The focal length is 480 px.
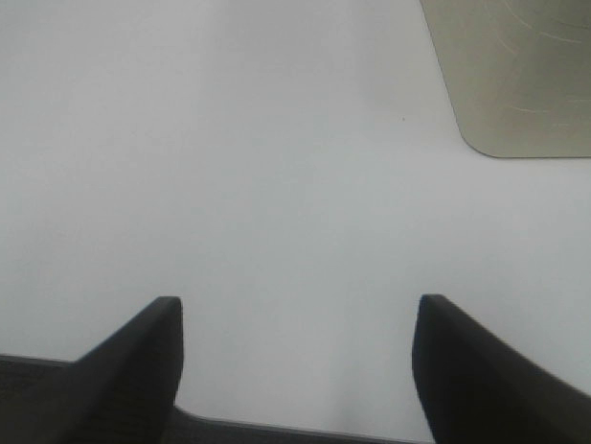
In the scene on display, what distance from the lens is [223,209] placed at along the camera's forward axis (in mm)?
377

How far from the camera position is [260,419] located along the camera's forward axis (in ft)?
0.989

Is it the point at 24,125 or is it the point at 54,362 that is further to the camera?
the point at 24,125

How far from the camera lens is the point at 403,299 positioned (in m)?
0.342

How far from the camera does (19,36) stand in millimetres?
474

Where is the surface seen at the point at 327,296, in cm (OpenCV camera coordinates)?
(2.2, 5.3, 34.2)

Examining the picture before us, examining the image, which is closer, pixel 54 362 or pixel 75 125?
pixel 54 362

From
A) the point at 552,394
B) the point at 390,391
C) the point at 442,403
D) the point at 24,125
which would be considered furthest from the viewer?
the point at 24,125

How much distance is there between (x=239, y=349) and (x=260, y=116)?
207 millimetres

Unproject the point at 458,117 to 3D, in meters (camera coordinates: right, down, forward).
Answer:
(0.144, -0.092, 0.421)

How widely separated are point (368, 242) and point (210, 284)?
122mm

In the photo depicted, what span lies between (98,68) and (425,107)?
0.309 metres

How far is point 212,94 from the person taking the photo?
0.439m

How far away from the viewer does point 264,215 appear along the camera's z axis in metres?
0.375

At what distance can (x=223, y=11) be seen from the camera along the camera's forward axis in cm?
49.9

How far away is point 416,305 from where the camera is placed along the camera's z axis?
0.340 metres

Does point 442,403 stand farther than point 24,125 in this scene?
No

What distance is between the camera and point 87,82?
0.444 meters

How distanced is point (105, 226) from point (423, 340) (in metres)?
0.308

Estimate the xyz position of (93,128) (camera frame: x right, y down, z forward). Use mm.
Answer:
(-175, -81, 417)

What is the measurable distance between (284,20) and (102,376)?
0.475 meters

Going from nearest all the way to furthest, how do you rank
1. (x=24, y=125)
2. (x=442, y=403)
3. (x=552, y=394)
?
(x=552, y=394), (x=442, y=403), (x=24, y=125)

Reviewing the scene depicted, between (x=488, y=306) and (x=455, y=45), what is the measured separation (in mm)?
223
